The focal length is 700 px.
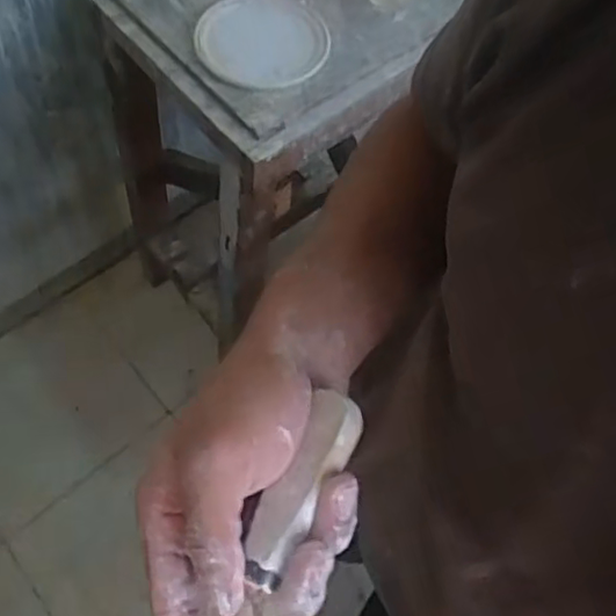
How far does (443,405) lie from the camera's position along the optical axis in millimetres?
380

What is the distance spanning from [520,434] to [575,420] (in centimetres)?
3.6

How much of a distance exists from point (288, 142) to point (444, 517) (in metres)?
0.586

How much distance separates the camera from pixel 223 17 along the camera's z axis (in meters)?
0.923

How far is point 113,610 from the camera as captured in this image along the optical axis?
1.366m

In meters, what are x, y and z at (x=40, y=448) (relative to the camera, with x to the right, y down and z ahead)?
(-0.572, 0.297, 1.479)

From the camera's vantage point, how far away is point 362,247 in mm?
374

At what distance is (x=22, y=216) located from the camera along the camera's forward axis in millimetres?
1309

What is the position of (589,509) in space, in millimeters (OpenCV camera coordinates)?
(103, 73, 275)

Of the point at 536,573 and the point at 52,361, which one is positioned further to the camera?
the point at 52,361

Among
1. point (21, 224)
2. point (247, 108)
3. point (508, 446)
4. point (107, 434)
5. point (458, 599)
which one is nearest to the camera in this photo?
point (508, 446)

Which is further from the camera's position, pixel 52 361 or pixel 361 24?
pixel 52 361

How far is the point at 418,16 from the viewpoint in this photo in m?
0.981

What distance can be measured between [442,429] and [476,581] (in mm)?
74

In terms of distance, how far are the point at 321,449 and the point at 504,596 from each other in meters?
0.138

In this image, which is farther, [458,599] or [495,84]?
[458,599]

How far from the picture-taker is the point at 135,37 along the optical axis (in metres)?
0.911

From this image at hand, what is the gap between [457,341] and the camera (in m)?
0.328

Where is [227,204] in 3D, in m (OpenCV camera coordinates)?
(-0.122, -0.157, 1.037)

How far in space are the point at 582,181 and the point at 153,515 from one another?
0.206 m

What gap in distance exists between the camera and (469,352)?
0.319 m

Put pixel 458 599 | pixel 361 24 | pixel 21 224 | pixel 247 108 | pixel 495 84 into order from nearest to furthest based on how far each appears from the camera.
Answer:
pixel 495 84, pixel 458 599, pixel 247 108, pixel 361 24, pixel 21 224

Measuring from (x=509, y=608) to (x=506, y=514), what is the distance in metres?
0.060
